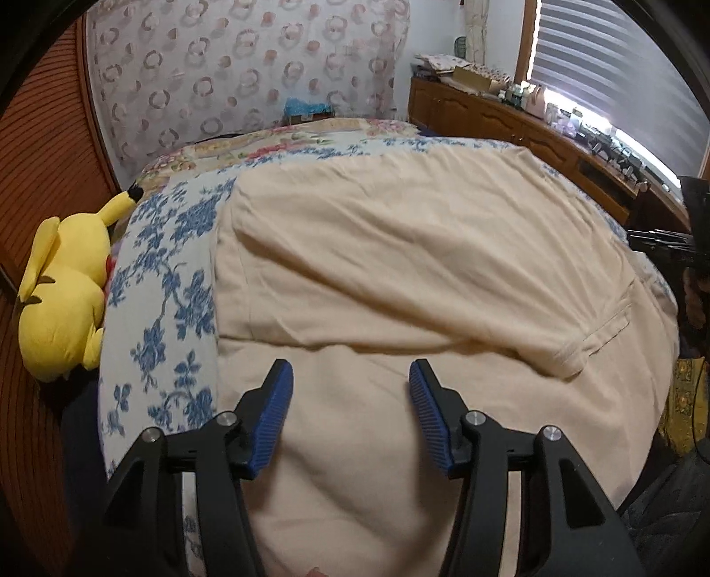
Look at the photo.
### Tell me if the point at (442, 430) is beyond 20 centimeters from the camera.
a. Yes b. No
b

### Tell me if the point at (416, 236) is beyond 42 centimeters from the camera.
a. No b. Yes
a

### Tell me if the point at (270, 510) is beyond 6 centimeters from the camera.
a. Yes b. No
a

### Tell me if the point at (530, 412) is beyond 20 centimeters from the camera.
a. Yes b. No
b

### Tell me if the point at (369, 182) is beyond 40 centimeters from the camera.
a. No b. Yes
a

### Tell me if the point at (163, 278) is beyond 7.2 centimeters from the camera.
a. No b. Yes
b

